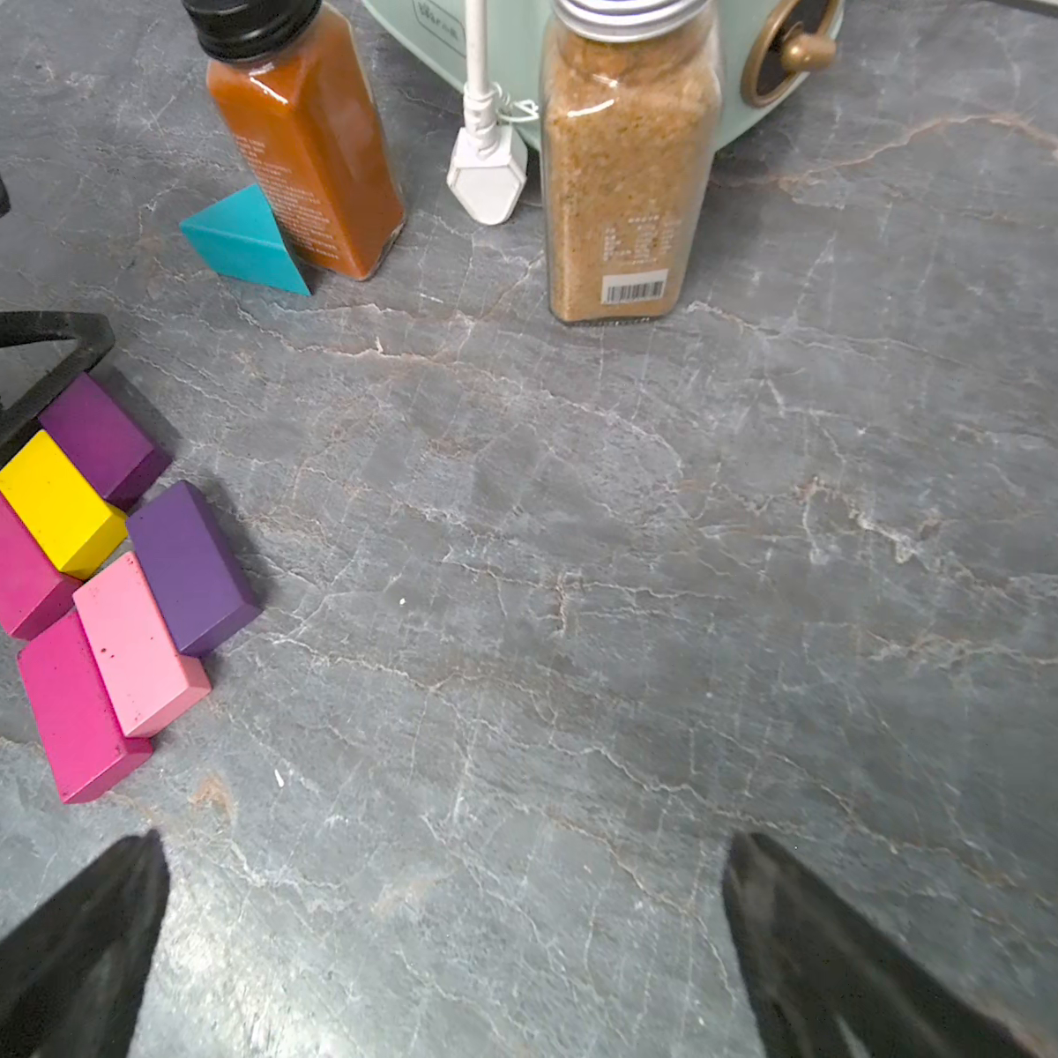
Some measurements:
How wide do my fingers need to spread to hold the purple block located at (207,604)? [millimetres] 34 millimetres
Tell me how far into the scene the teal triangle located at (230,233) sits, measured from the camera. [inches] 10.0 inches
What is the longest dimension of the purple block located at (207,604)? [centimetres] 6.3 centimetres
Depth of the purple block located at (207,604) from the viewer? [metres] 0.219 metres
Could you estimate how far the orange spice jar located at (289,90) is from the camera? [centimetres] 19.3 centimetres
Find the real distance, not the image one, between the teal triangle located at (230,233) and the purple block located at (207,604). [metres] 0.149 metres
